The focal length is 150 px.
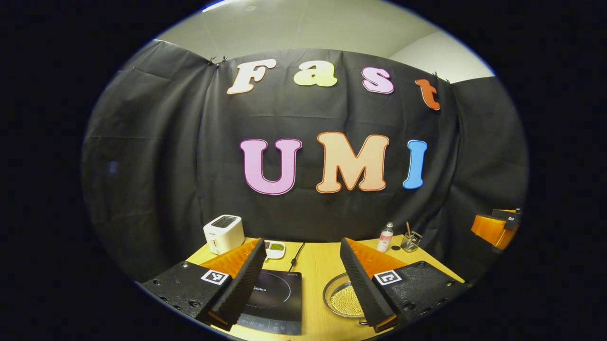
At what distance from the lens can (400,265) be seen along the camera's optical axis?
2.87 inches

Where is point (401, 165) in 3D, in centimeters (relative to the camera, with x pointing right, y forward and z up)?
(48.2, 63.3, 4.9)

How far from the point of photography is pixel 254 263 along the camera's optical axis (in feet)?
0.332

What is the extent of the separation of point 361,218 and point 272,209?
1.492 feet

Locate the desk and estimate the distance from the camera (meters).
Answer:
(317, 269), 0.506 meters

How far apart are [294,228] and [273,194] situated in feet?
0.735

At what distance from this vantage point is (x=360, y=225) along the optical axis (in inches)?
28.09

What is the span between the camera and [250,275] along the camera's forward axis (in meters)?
0.083

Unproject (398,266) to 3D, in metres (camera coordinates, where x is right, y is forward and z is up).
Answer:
(0.067, 0.072, -0.075)

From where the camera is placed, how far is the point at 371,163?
651 millimetres

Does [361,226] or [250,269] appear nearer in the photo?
[250,269]

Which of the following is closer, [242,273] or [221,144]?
[242,273]

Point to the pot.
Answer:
[338, 299]

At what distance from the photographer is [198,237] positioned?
67.5 centimetres

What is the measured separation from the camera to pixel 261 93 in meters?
0.665

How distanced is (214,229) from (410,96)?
48.33 inches

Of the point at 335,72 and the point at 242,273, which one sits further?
the point at 335,72

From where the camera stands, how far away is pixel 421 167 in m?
0.592

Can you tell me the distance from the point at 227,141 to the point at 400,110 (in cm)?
91.6
